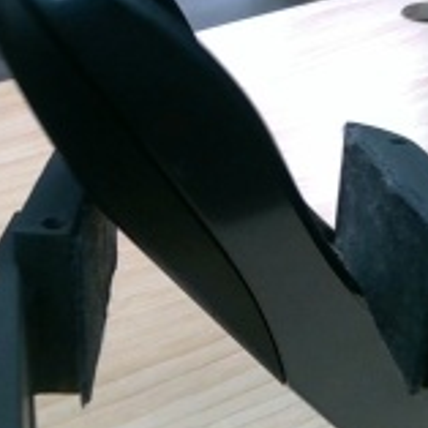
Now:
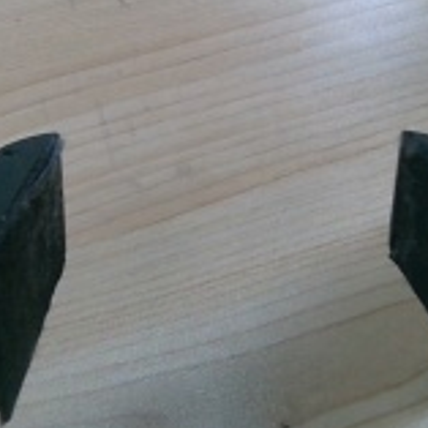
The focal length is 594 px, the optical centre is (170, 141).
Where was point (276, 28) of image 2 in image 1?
[210, 351]
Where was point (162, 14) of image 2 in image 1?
[116, 337]
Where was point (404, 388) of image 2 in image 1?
out of view
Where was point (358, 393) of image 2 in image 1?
out of view
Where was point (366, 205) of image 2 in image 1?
out of view
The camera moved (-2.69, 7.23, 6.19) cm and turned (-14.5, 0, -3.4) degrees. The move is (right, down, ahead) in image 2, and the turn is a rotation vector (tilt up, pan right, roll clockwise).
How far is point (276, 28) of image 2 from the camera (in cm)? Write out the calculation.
In image 1: (210, 351)
Lens distortion: small
With the camera's turn undone = (210, 351) rotated by (14.5, 0, 3.4) degrees = (200, 195)
Shift in y = 195 − 28 = 167 px
Pixels from centre = 195 − 141 = 54 px
Depth = (focal length × move down − pixels from centre × move ahead) / shift = (594 × 7.23 − 54 × 6.19) / 167 = (4294.62 − 334.26) / 167 = 3960.36 / 167 = 23.7 cm
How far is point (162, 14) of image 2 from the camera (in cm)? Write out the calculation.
In image 1: (116, 337)
Lens distortion: small
With the camera's turn undone = (116, 337) rotated by (14.5, 0, 3.4) degrees = (112, 177)
Shift in y = 177 − 14 = 163 px
Pixels from centre = 177 − 141 = 36 px
Depth = (focal length × move down − pixels from centre × move ahead) / shift = (594 × 7.23 − 36 × 6.19) / 163 = (4294.62 − 222.84) / 163 = 4071.78 / 163 = 25.0 cm
